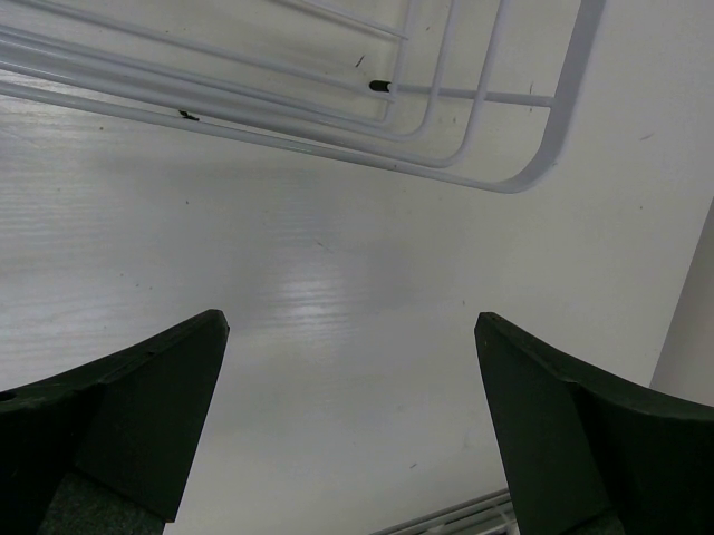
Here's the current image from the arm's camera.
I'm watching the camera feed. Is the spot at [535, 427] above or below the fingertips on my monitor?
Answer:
below
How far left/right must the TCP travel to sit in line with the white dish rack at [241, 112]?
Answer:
left 2.1 inches
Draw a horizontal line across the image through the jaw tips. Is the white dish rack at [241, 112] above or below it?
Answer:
above
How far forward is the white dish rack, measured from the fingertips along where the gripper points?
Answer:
4.2 inches
